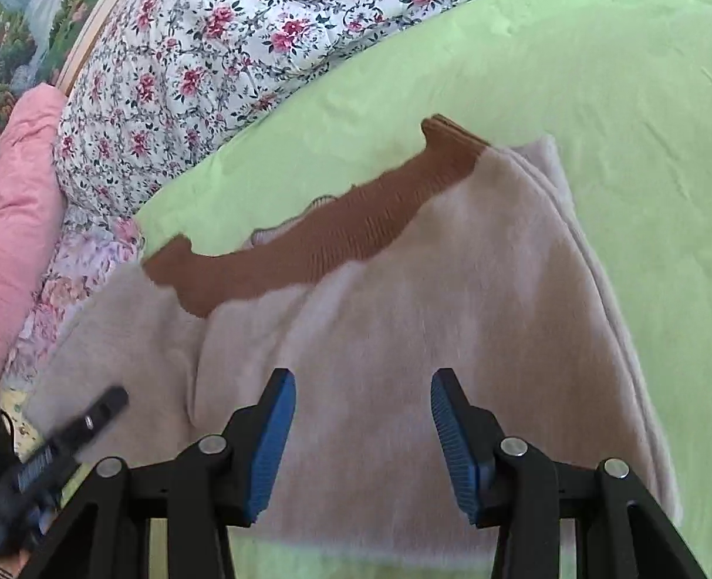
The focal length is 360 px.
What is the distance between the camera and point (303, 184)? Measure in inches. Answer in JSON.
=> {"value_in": 16.5}
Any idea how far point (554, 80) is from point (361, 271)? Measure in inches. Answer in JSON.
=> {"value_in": 9.5}
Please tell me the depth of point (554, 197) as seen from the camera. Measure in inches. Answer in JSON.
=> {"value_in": 6.7}
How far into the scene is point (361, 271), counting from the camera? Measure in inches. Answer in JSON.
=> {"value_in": 10.2}
